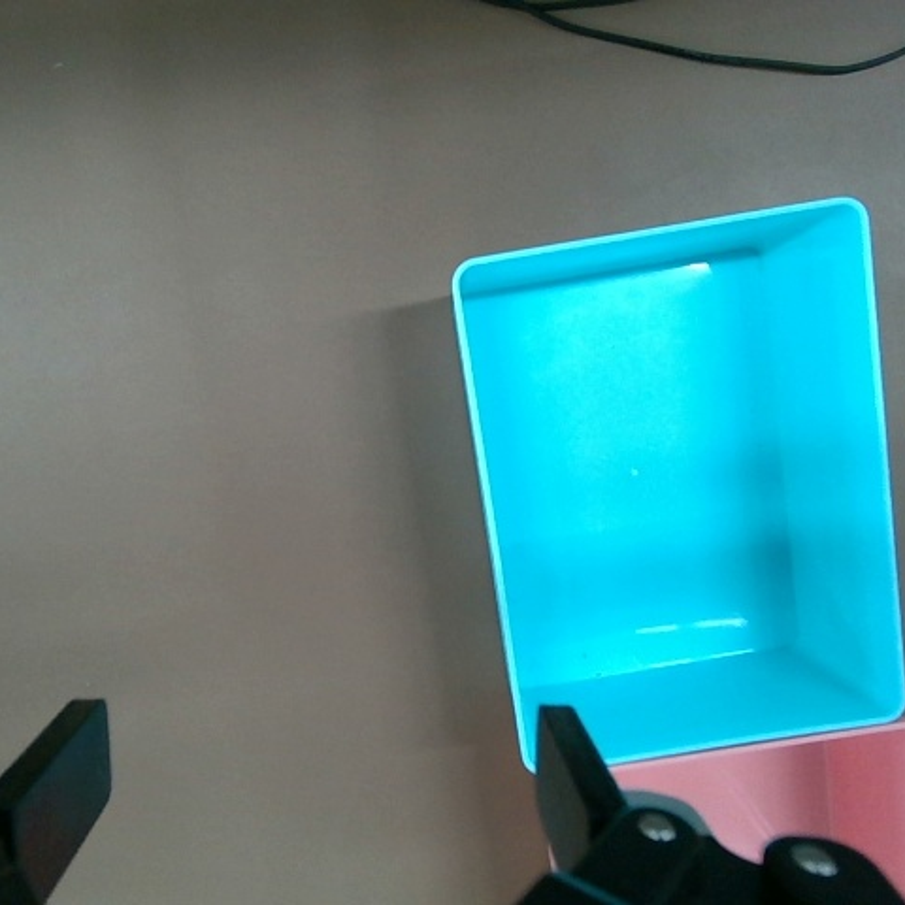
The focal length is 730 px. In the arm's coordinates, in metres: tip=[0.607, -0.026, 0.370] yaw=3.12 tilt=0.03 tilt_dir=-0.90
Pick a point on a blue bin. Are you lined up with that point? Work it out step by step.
Blue bin: pixel (672, 381)
Spot straight below the gripper: (369, 491)
Offset right in the picture ≈ 0.219 m
Offset up in the picture ≈ 0.078 m
Picture right, in the arm's axes = (cos(yaw), sin(yaw)) = (cos(3.12), sin(3.12)) = (-1.000, 0.022)
Picture up, in the arm's axes = (-sin(yaw), cos(yaw)) = (-0.022, -1.000)
Move = offset right × picture right + offset up × picture up = 0.219 × (-1.000, 0.022) + 0.078 × (-0.022, -1.000) = (-0.221, -0.073) m
Target = tip + move = (0.607, -0.026) + (-0.221, -0.073) = (0.386, -0.099) m
Length of the move = √((-0.221)² + (-0.073)²) = 0.233 m
Lined up (within 0.02 m)? 0.233 ≥ 0.02, so no
